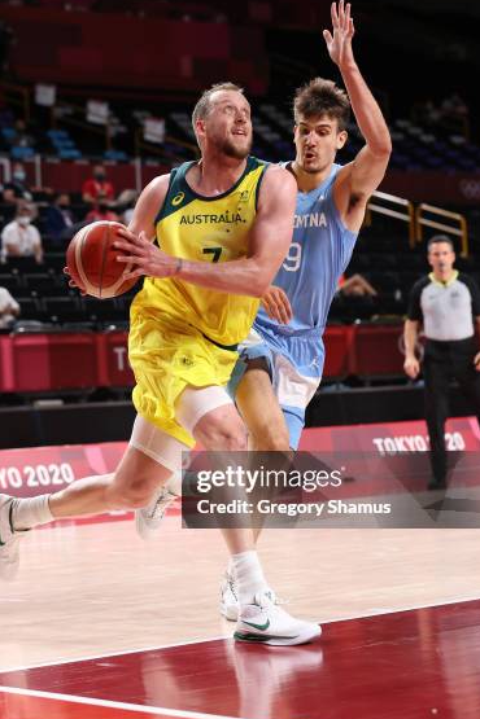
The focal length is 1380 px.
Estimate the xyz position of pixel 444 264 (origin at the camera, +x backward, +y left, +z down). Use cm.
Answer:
(-1203, -178, -83)

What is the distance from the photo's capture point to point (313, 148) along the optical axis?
6826mm

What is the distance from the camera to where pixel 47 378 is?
1463cm

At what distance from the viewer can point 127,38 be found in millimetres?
29011

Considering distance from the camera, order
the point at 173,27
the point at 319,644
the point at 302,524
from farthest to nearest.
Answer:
the point at 173,27 > the point at 302,524 > the point at 319,644

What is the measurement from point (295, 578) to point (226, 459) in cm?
207

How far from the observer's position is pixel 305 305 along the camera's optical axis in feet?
22.5

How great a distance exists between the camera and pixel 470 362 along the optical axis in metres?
12.1

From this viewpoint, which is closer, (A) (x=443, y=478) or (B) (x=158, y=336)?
(B) (x=158, y=336)

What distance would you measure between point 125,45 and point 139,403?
79.6 ft

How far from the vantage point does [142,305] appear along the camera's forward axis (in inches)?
231

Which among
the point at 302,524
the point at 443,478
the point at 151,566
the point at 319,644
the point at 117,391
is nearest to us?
the point at 319,644

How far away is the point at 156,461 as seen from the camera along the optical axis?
5775 mm

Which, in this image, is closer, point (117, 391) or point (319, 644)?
point (319, 644)

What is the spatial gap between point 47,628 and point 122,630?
0.36 meters

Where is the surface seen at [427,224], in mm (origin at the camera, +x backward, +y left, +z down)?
(-26208, -3567, -2567)

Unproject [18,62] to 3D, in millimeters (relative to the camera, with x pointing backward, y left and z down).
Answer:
(-27594, 4430, -5949)

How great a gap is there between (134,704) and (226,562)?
3834mm

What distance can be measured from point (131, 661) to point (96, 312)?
11.6m

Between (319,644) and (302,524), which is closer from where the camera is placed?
(319,644)

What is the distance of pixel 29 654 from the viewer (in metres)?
5.43

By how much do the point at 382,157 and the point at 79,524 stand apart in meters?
5.32

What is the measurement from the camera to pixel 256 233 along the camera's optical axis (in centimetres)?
567
